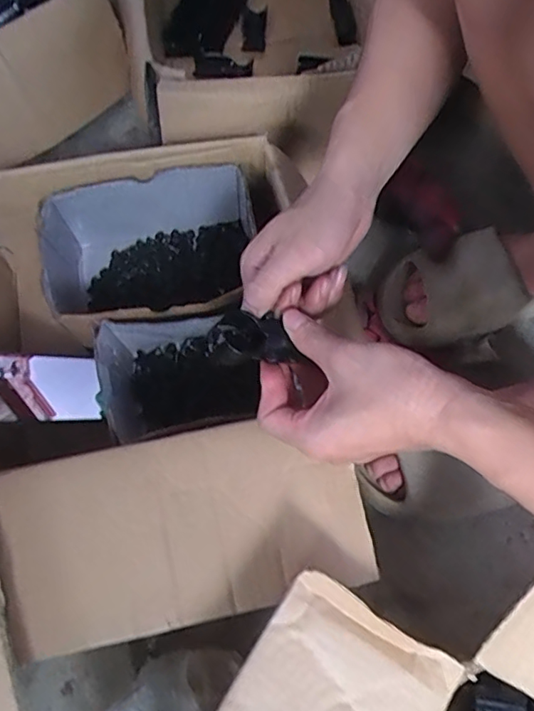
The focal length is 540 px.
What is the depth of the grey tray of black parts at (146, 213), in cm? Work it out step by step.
Edges: (40, 258), (250, 206)
True size ≈ 22.6 cm
Size in the image = √((250 − 40)² + (258 − 206)²) = 216 px
Distance from the camera = focal length × true size ÷ size in the image = 540 × 22.6 ÷ 216 = 56.5 cm
